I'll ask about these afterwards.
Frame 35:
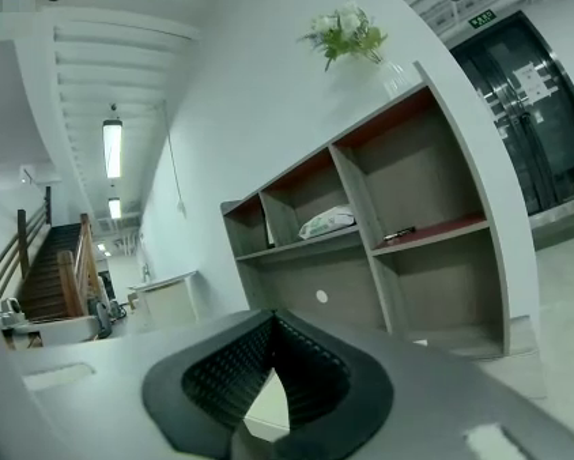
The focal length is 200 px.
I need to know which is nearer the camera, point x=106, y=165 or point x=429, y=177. point x=429, y=177
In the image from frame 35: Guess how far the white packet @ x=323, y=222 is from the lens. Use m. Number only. 0.551
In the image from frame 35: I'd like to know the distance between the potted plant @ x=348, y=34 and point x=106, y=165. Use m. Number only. 2.870
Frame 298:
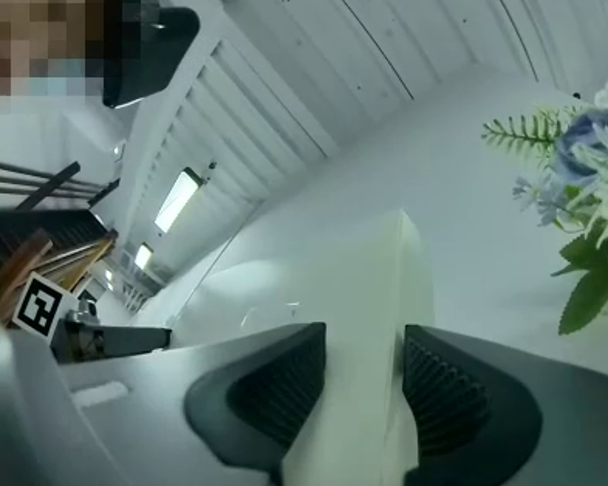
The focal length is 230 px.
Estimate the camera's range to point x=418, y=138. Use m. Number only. 0.665
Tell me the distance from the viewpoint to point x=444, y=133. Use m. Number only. 0.550
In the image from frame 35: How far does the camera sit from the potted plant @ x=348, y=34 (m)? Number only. 0.336
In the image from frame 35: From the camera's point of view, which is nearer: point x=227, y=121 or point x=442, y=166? point x=442, y=166
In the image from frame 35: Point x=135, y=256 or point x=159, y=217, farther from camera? point x=135, y=256
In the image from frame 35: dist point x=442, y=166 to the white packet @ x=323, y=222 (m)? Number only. 0.328
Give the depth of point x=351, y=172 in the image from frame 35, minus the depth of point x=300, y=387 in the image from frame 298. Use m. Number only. 0.399
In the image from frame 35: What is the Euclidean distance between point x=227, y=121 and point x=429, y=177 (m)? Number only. 0.976
